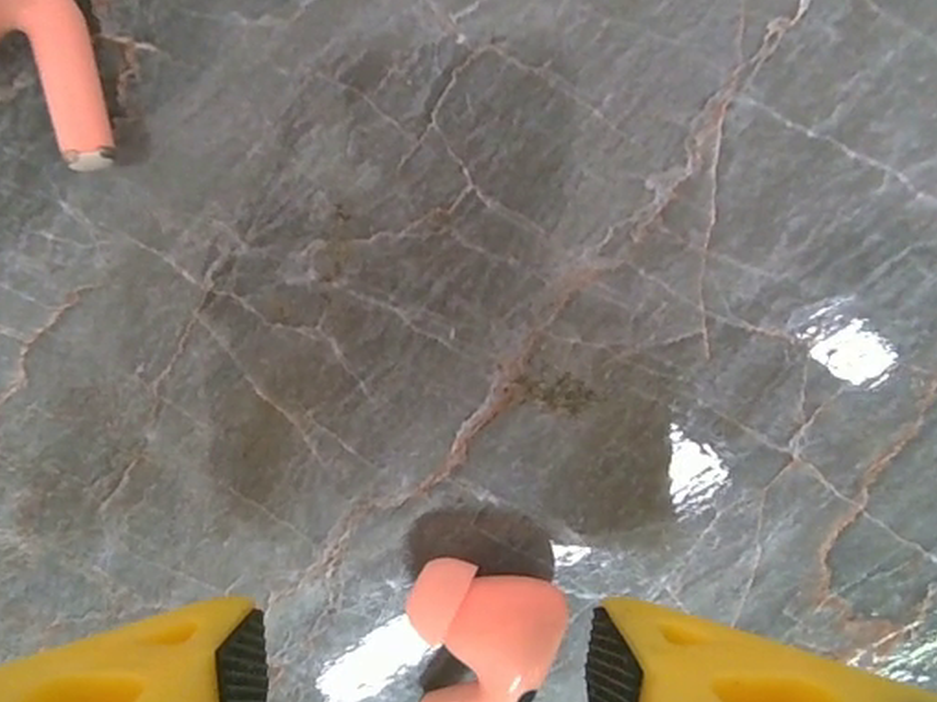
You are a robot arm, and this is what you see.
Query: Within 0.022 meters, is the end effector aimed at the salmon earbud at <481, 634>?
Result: Yes.
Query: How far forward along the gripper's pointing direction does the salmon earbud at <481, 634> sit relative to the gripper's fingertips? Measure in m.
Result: 0.006 meters.
